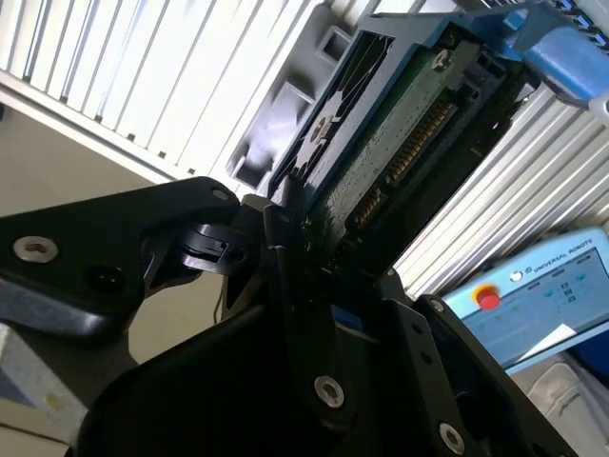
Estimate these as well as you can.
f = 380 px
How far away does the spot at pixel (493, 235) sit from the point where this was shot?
About 20.8 inches
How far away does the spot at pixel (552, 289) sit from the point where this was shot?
About 21.3 inches
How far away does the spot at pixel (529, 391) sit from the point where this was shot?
About 38.7 inches
